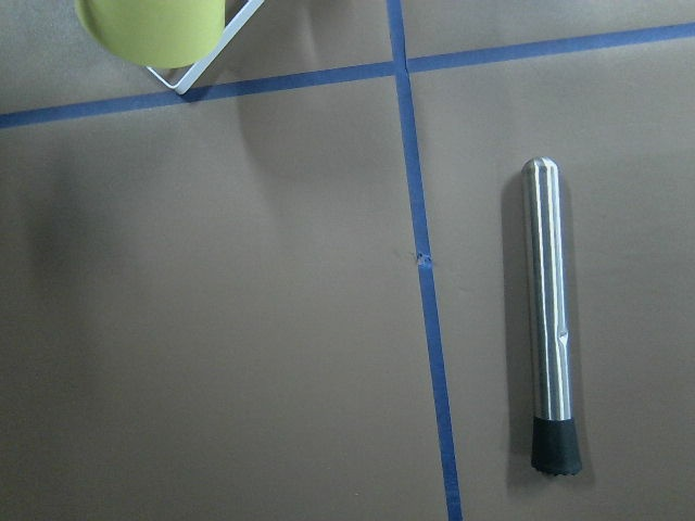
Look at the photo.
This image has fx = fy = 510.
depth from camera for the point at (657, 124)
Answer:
~34.7 centimeters
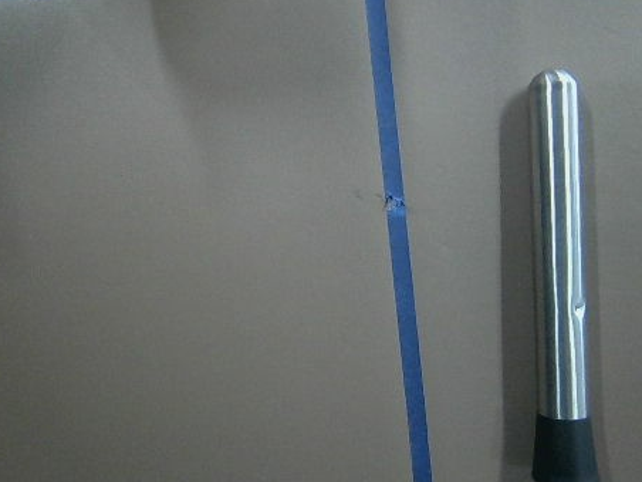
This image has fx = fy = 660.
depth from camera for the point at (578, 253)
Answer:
~34.3 centimeters
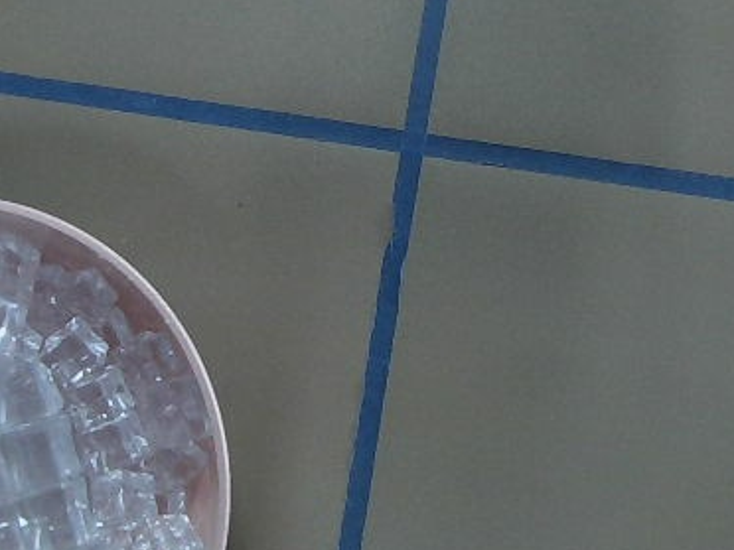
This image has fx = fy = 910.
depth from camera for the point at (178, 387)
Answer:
~34.8 centimeters
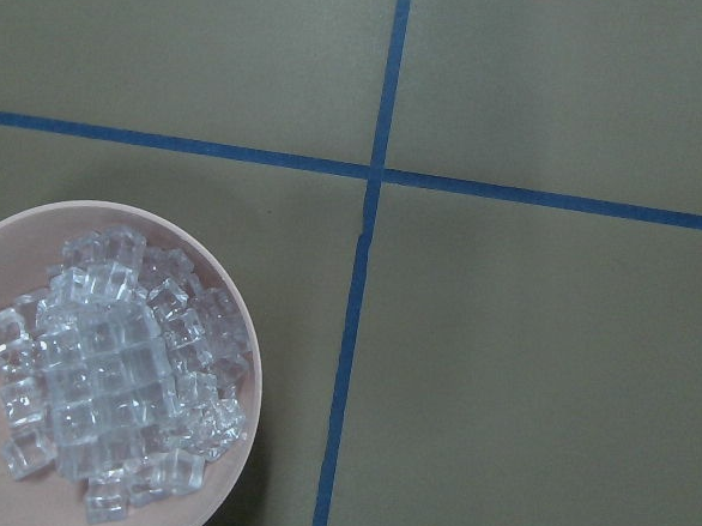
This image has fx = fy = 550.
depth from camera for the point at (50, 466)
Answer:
~35.3 centimeters
